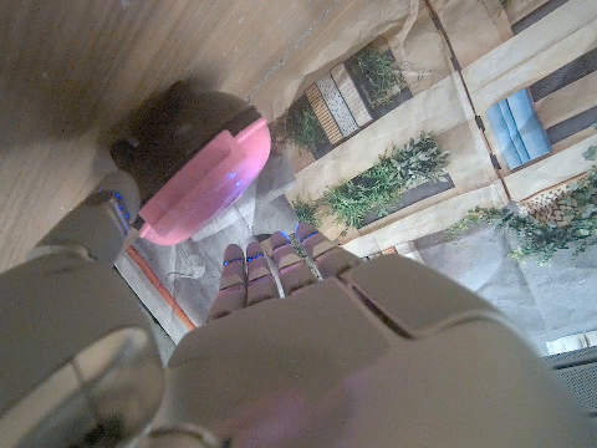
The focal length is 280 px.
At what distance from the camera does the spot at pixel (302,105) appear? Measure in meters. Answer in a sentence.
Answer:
The estimated depth of the spot at pixel (302,105) from the camera is 0.608 meters.
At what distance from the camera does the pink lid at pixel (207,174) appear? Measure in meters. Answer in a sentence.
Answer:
The estimated depth of the pink lid at pixel (207,174) from the camera is 0.139 meters.
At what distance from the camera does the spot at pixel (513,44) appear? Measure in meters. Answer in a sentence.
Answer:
The estimated depth of the spot at pixel (513,44) from the camera is 0.520 meters.
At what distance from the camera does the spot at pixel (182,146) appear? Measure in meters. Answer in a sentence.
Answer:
The estimated depth of the spot at pixel (182,146) from the camera is 0.140 meters.
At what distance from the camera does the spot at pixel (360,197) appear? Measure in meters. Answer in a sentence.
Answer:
The estimated depth of the spot at pixel (360,197) from the camera is 0.667 meters.
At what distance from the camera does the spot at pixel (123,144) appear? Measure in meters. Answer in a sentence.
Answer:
The estimated depth of the spot at pixel (123,144) from the camera is 0.158 meters.
